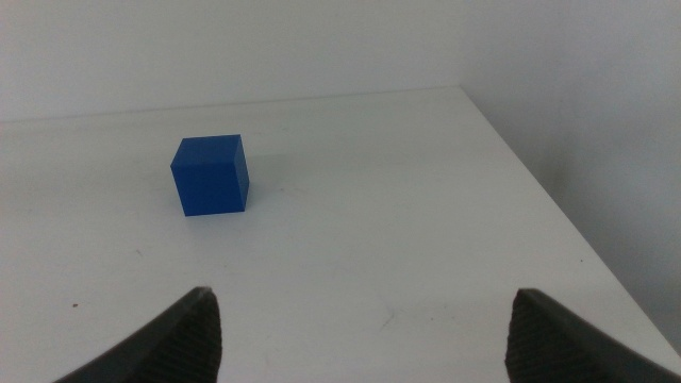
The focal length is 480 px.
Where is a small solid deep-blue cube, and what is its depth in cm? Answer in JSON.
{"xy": [211, 175], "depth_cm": 39.2}
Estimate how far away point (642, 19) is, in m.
0.477
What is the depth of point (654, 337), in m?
0.280
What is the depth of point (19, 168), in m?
0.506
